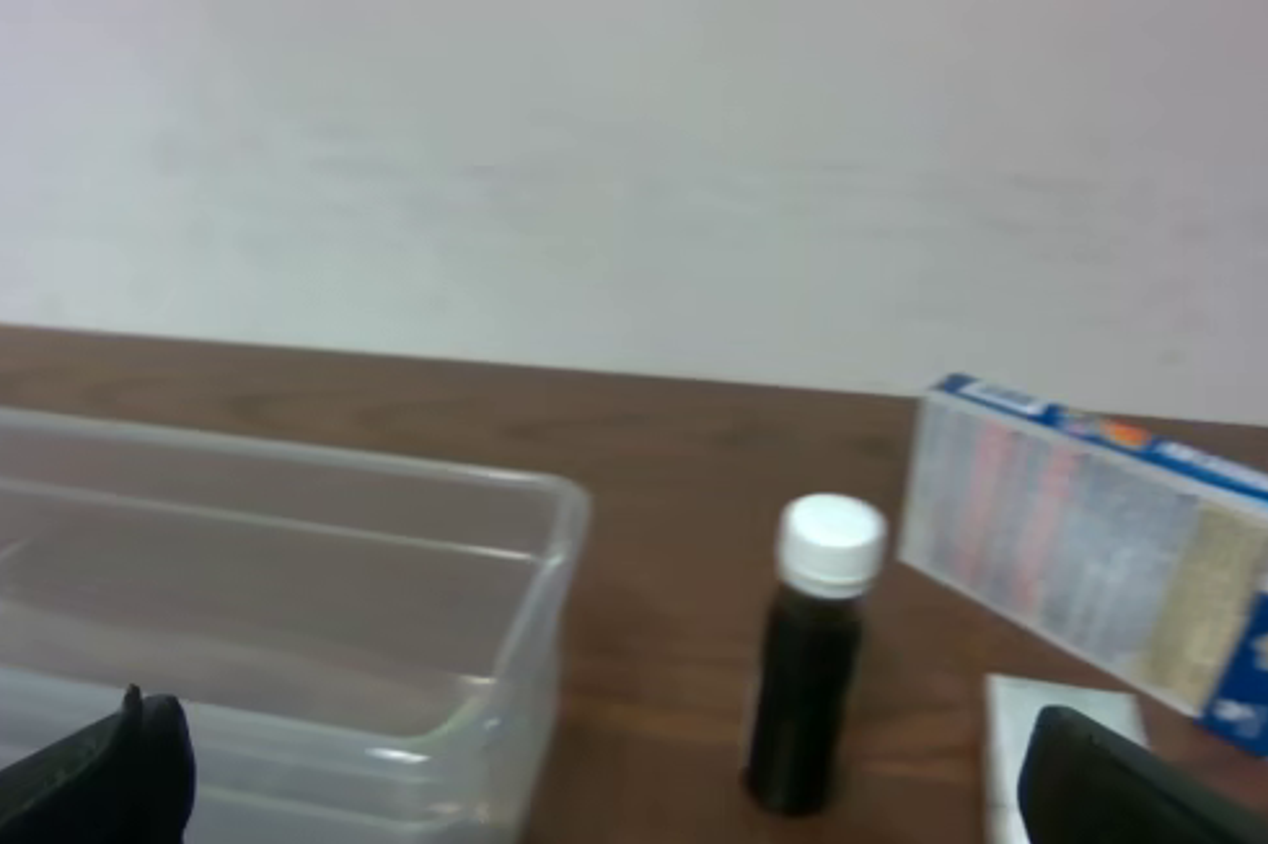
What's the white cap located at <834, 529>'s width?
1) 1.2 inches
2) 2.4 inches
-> 1
